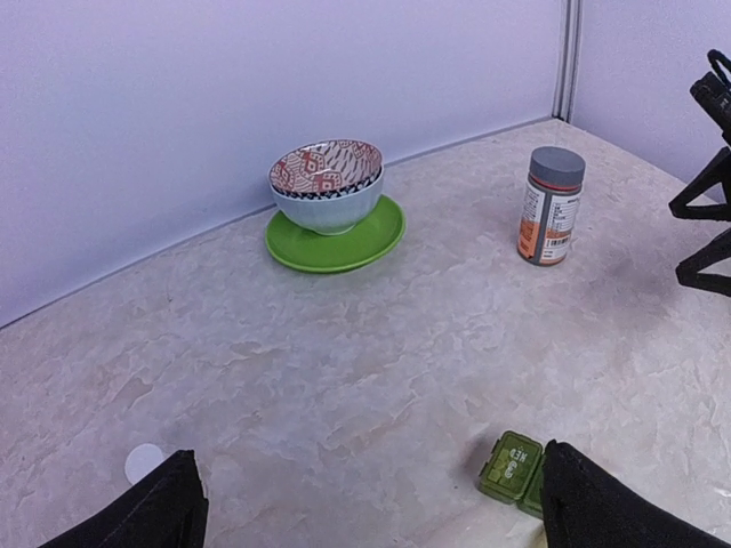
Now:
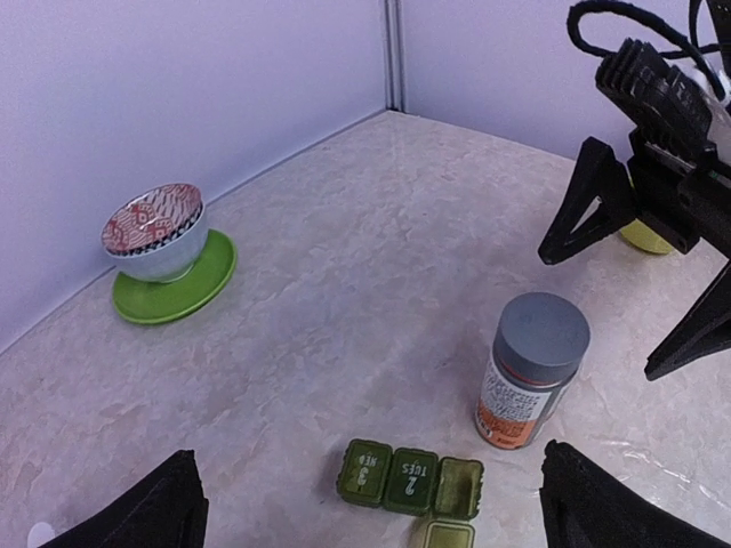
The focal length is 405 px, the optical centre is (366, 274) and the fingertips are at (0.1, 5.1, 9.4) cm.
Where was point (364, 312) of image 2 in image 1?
[526, 309]
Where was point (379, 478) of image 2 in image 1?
[525, 475]
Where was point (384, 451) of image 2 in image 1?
[535, 449]
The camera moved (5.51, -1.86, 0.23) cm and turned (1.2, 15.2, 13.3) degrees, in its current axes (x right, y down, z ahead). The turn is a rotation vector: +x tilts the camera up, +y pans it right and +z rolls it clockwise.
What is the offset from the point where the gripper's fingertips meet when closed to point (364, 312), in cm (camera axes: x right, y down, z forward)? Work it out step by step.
Match in image 1: (526, 309)
Lens distortion: too large to triangulate
Estimated depth: about 36.3 cm
Right of the camera = (x - centre x) * depth / focal length = (364 - 366) * 36.3 / 405 = -0.2 cm
Down from the camera = (y - centre y) * depth / focal length = (312 - 274) * 36.3 / 405 = 3.4 cm
Offset = (right, down, depth) - fingertips = (-0.2, 3.4, 36.3) - (0.1, 5.1, 9.4) = (-0.3, -1.7, 26.9) cm
Is that point where the fingertips would close? no
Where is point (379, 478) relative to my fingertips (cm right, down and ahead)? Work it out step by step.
Match in image 1: (525, 475)
Lens distortion: too large to triangulate
Estimated depth: about 22.4 cm
Right of the camera: about 0.8 cm
Down from the camera: about 12.4 cm
Offset = (right, down, depth) - fingertips = (0.8, 12.4, 22.4) - (0.1, 5.1, 9.4) = (0.7, 7.3, 13.0) cm
Is that point where the fingertips would close? no
